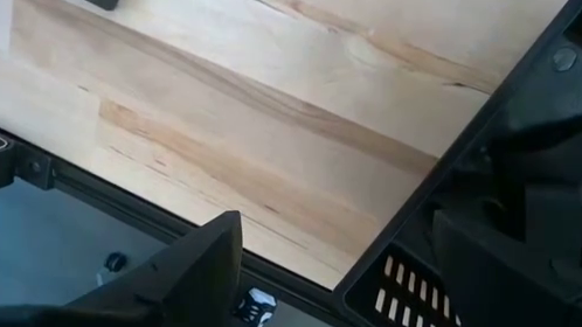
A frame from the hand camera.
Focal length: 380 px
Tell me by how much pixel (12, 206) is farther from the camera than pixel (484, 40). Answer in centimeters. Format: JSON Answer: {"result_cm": 131.2}
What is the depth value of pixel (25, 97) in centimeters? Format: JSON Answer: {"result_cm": 24.4}
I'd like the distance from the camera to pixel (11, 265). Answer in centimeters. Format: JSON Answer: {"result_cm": 157.4}
